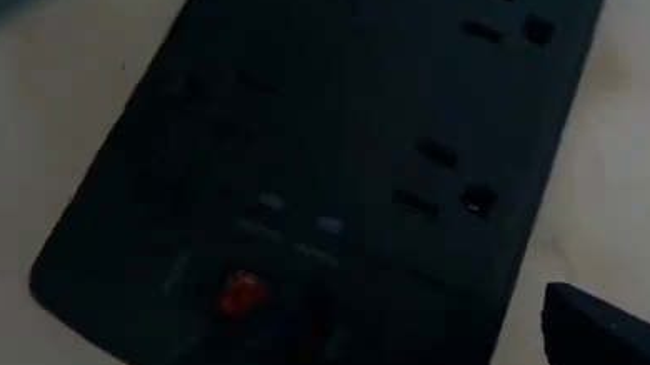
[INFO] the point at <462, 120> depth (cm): 10.6
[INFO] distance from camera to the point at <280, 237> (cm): 10.0
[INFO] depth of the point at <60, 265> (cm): 10.2
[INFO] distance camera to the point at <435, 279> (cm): 9.8
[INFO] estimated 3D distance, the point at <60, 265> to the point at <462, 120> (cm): 8.0
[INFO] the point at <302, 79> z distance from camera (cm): 10.8
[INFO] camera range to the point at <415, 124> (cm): 10.6
